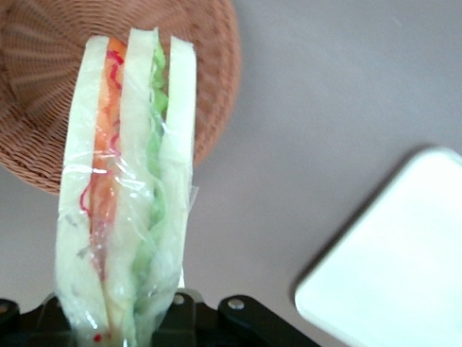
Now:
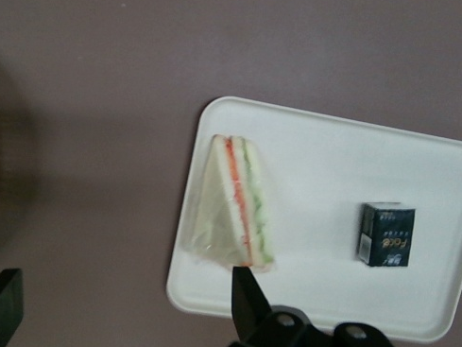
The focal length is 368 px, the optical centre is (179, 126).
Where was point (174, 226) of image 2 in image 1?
[329, 241]
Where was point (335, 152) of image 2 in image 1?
out of view
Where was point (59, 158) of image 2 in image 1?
[260, 140]
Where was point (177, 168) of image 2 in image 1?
[361, 193]
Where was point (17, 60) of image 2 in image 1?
[269, 32]
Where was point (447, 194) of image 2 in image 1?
out of view
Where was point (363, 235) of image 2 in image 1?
out of view
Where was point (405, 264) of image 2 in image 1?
out of view
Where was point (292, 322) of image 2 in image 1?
on the gripper
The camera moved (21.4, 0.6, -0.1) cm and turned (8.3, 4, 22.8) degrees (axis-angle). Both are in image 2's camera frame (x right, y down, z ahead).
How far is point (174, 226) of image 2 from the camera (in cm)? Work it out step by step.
Same point in image 1: (329, 241)
Lens distortion: small
With the camera's turn undone = (329, 241) rotated by (-8.3, -4, -22.8) degrees = (350, 232)
Shift in x = 350 − 174 = 176 px
Pixels from centre = 350 − 179 = 171 px
Depth = (focal length × move right − pixels from centre × move ahead) ÷ shift = (368 × 21.4 − 171 × (-0.1)) ÷ 176 = (7875.2 − (-17.1)) ÷ 176 = 7892.3 ÷ 176 = 44.8 cm
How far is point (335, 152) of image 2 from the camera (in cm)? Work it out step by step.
Same point in image 1: out of view, so can't triangulate
Estimated depth ≈ 44.4 cm
